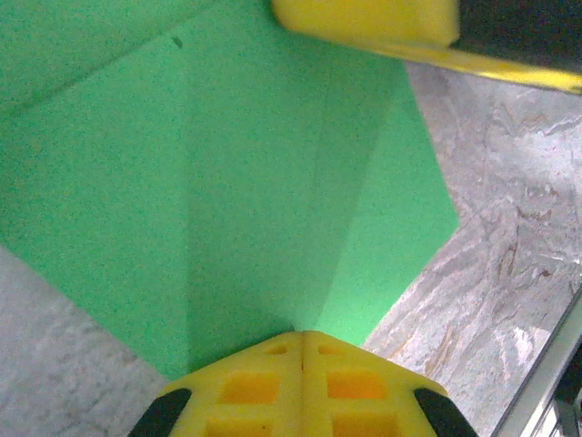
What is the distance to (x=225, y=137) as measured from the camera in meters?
0.074

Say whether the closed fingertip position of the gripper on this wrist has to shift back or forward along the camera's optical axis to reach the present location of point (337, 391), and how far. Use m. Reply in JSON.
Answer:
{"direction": "back", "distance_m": 0.021}

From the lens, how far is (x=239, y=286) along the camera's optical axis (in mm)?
82

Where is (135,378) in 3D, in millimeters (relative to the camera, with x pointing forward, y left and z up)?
(72, 33, -33)

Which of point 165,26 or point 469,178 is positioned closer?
point 165,26

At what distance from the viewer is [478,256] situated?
13.9 centimetres

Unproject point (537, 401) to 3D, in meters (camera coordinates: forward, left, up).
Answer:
(0.210, -0.144, -0.108)

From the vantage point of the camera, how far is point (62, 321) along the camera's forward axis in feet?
0.207

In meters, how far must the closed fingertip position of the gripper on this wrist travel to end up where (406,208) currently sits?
0.053

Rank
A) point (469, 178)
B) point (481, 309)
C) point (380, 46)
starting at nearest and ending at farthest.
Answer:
point (380, 46), point (469, 178), point (481, 309)

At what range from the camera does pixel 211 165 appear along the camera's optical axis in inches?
2.90

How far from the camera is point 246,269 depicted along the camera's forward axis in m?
0.082

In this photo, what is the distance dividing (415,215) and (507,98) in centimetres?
6.4

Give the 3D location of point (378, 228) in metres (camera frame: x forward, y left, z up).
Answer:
(0.104, -0.024, -0.003)

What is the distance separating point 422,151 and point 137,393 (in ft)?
0.323

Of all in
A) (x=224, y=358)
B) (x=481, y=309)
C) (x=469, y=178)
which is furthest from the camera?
(x=481, y=309)

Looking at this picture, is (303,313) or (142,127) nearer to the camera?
(142,127)

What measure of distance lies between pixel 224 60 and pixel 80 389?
0.069 meters

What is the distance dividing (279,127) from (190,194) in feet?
0.082

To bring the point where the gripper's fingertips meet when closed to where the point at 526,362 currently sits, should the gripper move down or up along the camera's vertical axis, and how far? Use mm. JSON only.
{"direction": "down", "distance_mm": 40}

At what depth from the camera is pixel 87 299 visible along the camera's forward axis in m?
0.065

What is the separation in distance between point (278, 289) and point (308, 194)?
2.5 cm

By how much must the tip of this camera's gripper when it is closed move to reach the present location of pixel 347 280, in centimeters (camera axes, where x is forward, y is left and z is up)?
(0.7, -1.3, 1.8)

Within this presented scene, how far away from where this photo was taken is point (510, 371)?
17.6 cm

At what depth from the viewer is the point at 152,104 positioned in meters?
0.066

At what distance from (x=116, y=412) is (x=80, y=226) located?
3.9 cm
